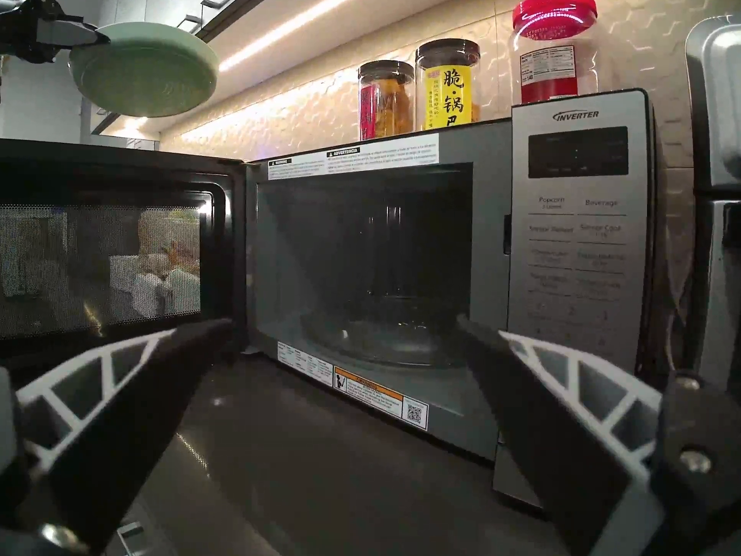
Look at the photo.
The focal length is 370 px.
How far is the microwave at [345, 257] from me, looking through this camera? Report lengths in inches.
Approx. 28.1 inches.
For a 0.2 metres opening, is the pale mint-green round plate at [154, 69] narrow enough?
Yep.
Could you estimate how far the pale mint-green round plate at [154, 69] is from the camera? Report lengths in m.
Approx. 0.404 metres.
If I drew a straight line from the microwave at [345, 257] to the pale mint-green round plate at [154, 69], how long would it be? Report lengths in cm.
Approx. 44.9 centimetres.
